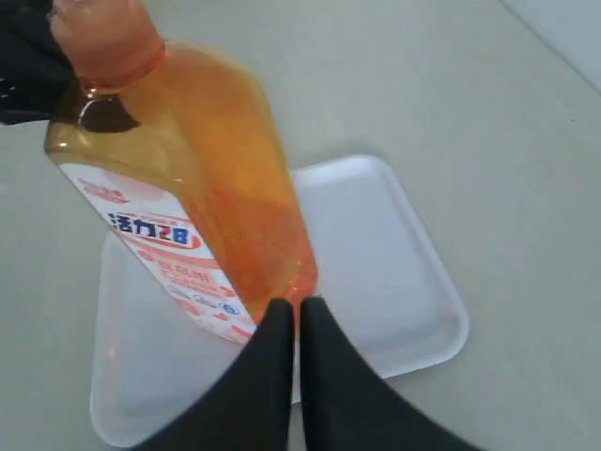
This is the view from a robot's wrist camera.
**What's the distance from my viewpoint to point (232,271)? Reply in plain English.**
It's roughly 222 mm from the lens.

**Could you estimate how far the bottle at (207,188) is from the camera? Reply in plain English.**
184 mm, roughly.

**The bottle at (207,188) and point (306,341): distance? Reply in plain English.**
Roughly 105 mm in a straight line.

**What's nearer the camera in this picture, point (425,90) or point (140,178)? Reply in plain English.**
I'd say point (140,178).

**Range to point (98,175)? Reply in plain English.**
It's roughly 173 mm from the lens.

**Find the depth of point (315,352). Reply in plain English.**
88 mm or so.

